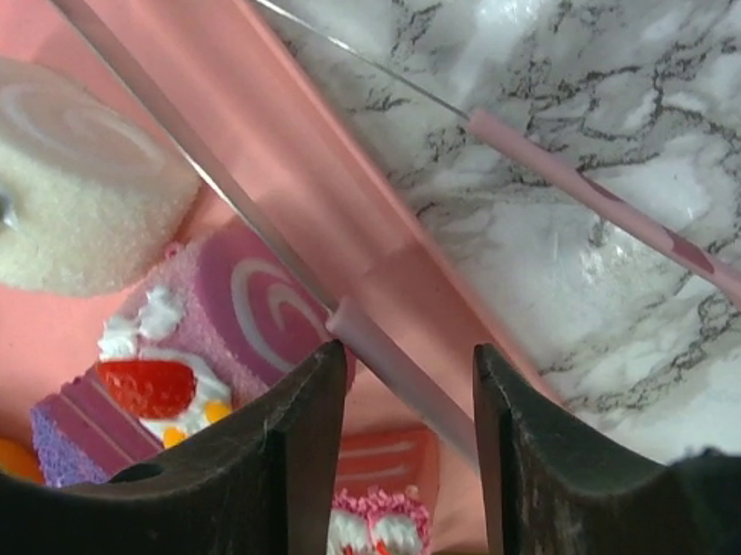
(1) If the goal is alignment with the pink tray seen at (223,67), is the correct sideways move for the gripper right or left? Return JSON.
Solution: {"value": "left"}
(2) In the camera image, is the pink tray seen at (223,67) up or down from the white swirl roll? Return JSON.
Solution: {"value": "up"}
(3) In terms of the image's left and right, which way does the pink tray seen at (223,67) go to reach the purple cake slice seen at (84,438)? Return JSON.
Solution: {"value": "left"}
